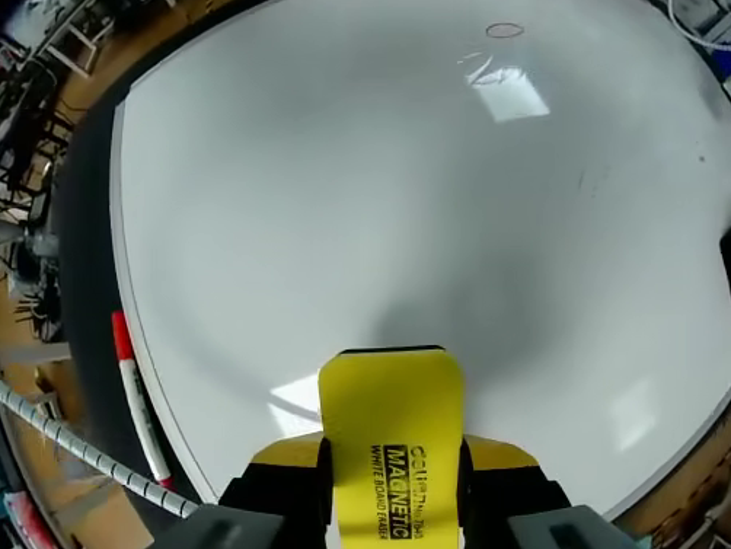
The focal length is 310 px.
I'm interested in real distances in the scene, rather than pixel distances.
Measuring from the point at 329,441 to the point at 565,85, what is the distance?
290mm

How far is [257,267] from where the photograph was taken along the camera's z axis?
0.180 metres

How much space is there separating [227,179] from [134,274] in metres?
0.106

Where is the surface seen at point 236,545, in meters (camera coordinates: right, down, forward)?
(-0.027, 0.050, 0.037)

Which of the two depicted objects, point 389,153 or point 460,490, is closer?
point 460,490

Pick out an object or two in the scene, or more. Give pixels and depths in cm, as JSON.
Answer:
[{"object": "eraser", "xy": [392, 459], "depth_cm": 8.6}]

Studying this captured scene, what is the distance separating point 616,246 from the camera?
0.521ft

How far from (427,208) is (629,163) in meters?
0.179

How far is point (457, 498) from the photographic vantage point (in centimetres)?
7.7

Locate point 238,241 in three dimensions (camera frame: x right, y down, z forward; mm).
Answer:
(-82, -23, 184)

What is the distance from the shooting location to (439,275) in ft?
0.553

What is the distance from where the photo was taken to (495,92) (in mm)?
181

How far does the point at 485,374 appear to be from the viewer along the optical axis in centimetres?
15.8

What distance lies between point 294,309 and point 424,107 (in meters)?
0.156

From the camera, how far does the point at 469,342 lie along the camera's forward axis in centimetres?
16.2

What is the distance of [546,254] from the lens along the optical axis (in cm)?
16.4

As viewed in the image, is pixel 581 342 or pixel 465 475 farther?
pixel 581 342
